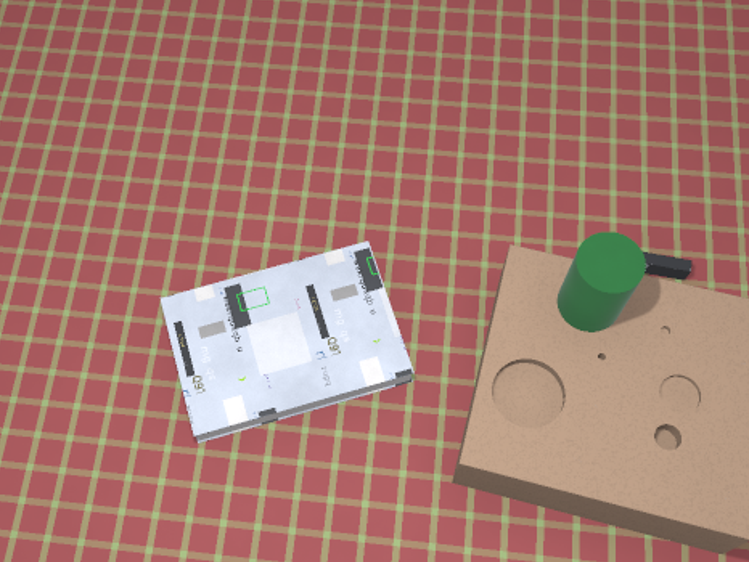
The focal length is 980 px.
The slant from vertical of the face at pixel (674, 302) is 90 deg.
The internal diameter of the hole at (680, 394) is 2.9 centimeters.
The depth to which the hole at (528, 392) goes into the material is 0.9 centimeters.
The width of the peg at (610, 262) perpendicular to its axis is 4.6 centimeters.
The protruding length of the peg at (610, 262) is 6.9 centimeters.
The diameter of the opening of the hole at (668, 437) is 1.9 centimeters.
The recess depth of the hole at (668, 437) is 1.2 centimeters.
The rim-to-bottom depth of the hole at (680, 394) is 0.4 centimeters.
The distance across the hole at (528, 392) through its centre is 5.2 centimeters.
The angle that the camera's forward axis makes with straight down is 25 deg.
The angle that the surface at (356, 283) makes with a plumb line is 90 deg.
